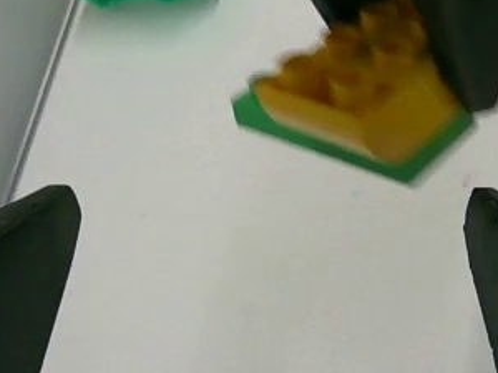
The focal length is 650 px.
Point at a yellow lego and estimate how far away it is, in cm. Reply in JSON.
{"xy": [372, 95], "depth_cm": 14.1}
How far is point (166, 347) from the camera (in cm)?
42.8
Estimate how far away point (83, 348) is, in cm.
47.5
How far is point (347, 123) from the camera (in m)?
0.137
